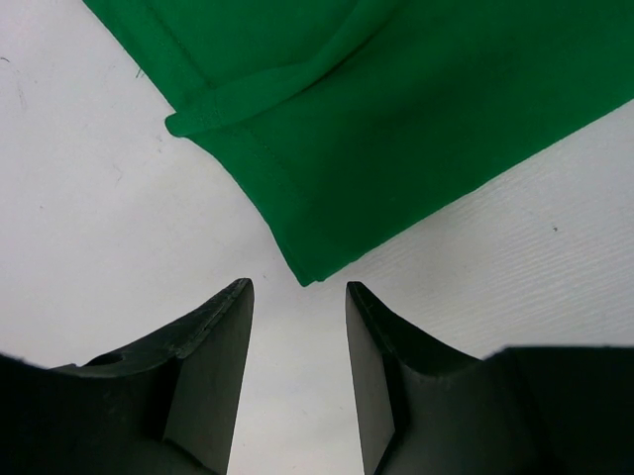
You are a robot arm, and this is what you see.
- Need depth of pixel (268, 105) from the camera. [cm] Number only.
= 15.3
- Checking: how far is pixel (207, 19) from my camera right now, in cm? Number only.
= 14.4
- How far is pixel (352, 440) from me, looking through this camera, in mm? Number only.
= 251
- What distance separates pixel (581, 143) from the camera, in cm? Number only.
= 14.2
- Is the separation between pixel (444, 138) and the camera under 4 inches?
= No.
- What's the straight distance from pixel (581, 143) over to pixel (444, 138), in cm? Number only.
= 5.0
